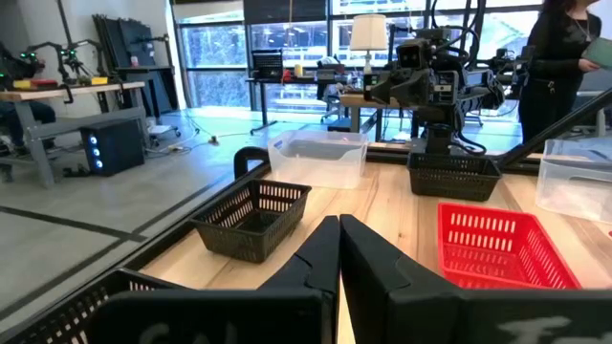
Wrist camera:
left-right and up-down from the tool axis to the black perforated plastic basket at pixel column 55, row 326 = 9 inches left; 6 inches down
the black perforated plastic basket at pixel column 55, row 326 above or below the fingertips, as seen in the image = below
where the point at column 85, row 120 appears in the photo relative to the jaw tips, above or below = above
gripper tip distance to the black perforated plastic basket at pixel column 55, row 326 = 12 inches
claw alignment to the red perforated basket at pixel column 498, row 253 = 9 inches right; 7 inches down
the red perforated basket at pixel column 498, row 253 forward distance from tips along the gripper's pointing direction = 10 inches
